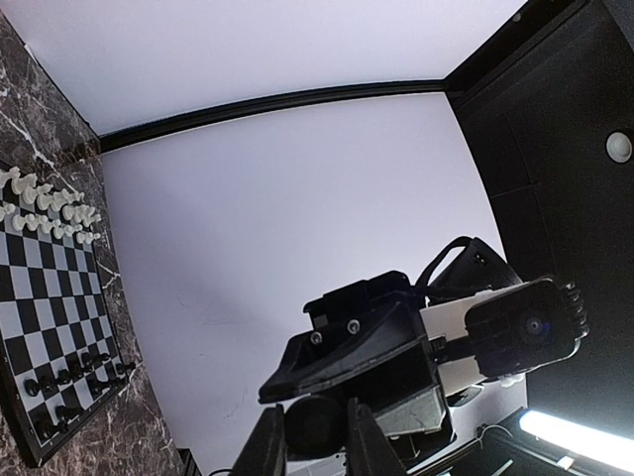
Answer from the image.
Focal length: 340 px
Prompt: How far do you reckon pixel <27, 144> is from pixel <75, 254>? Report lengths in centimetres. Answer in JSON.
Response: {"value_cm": 16.1}

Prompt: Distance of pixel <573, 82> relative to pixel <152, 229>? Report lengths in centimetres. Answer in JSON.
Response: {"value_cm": 280.8}

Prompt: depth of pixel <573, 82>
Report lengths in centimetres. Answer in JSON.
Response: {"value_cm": 180.9}

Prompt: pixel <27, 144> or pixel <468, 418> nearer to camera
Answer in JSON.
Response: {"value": "pixel <27, 144>"}

